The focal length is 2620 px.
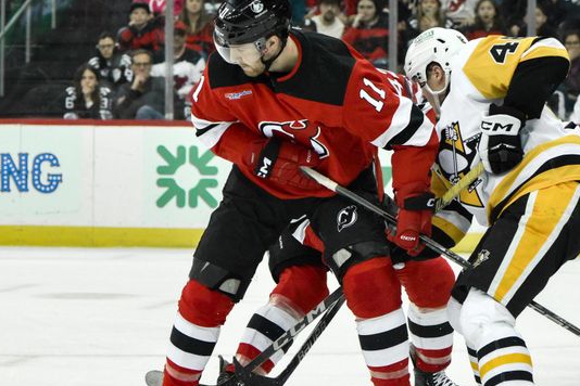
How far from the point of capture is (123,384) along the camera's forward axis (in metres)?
8.07

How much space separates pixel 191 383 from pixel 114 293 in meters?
5.87

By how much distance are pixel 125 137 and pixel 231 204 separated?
395 inches

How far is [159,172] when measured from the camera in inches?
649

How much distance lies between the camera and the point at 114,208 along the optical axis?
16.6 metres

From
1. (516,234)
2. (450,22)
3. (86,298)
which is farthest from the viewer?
(450,22)

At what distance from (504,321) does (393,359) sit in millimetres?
484

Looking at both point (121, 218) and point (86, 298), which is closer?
point (86, 298)

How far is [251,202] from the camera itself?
6589 millimetres

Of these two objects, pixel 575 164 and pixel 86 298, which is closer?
pixel 575 164

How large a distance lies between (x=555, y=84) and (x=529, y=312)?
16.0 ft

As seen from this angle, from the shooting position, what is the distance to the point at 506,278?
594 centimetres

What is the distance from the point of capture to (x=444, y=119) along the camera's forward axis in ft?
21.4

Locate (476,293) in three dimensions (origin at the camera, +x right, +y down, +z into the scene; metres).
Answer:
(0.43, 0.23, 5.99)

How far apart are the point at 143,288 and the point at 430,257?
581 cm

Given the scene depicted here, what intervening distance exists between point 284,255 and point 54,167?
964 centimetres

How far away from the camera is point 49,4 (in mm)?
17169

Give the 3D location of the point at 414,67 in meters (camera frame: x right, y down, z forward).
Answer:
(0.31, -0.32, 6.63)

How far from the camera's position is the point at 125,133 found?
16573mm

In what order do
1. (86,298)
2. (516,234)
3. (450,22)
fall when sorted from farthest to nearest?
(450,22), (86,298), (516,234)

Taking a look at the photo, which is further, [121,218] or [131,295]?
[121,218]

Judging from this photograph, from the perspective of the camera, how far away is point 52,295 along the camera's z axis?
12.2 meters

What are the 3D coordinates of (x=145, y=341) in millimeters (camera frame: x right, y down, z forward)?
(-536, 548, 9710)
